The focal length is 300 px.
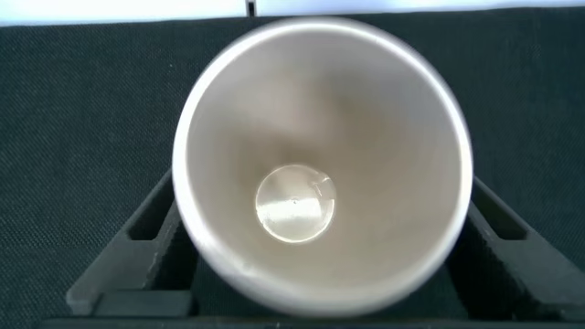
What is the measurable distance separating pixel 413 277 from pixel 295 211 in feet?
0.279

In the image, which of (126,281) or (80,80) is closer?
(126,281)

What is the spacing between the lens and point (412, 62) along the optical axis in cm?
8.6

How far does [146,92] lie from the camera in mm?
185

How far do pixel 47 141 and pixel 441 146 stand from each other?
211 mm

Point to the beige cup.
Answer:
[319, 164]

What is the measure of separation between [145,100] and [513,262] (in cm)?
19.3

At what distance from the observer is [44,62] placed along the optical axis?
0.190m

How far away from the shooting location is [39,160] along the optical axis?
0.174 m

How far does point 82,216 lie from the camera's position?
0.165 m

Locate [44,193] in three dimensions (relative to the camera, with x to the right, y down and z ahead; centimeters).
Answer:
(-14.0, 1.7, 16.8)

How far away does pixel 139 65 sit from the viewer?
0.190 meters

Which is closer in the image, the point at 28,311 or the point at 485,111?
the point at 28,311

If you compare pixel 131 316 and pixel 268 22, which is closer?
pixel 131 316

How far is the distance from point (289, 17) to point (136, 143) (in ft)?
0.423

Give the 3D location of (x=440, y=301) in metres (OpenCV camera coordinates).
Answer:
(0.083, 0.074, 0.158)

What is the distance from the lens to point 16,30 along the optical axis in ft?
0.639

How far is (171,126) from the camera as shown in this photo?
0.180 metres
